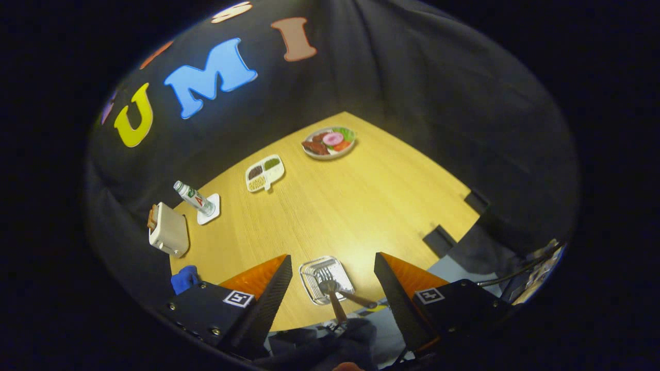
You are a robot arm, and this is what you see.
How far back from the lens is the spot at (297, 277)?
The distance between the lens and the spot at (297, 277) is 0.345 metres.
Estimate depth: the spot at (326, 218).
The estimated depth of the spot at (326, 218) from the camera is 0.445 metres.
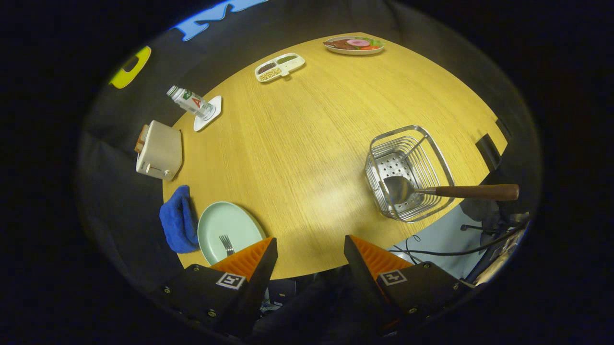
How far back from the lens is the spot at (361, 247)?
The distance between the lens and the spot at (361, 247) is 0.114 metres.
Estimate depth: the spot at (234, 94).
The estimated depth of the spot at (234, 94) from the camera is 0.420 metres.
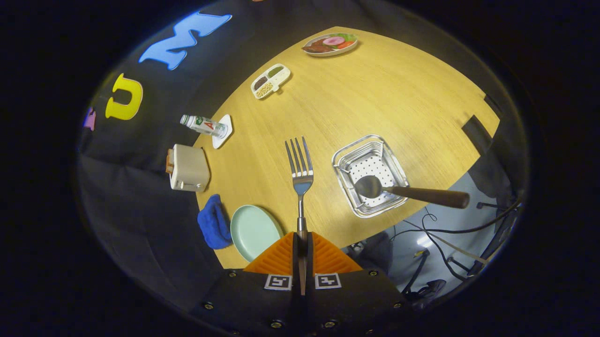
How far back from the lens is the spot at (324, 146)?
The distance between the lens and the spot at (324, 146) is 0.326 metres.
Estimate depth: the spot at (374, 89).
The estimated depth of the spot at (374, 89) from the camera is 0.276 metres.
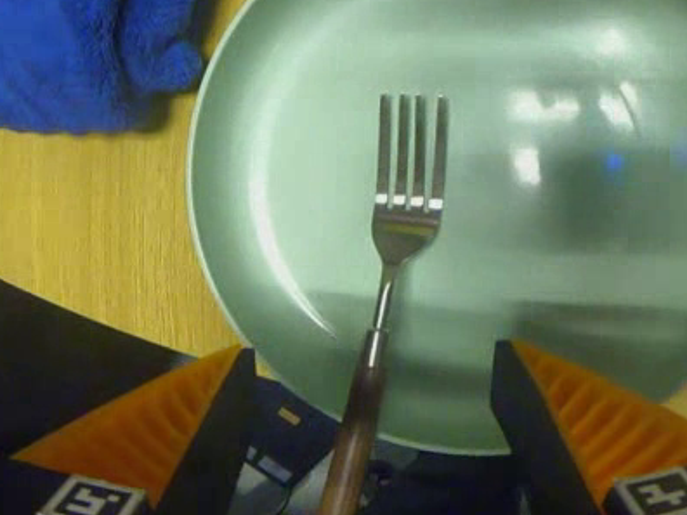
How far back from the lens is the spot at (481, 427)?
The distance between the lens and the spot at (481, 427) is 0.177 metres.
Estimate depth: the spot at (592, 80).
The estimated depth of the spot at (592, 80) from the camera is 0.163 metres.
